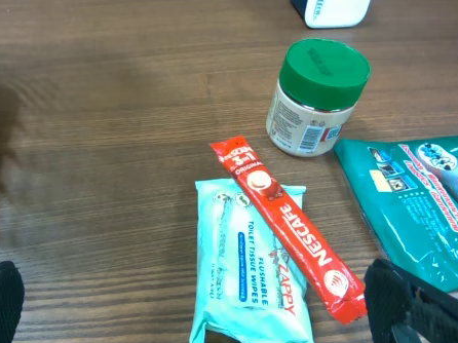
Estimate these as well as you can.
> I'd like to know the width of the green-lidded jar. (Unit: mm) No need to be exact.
Maybe 63 millimetres.
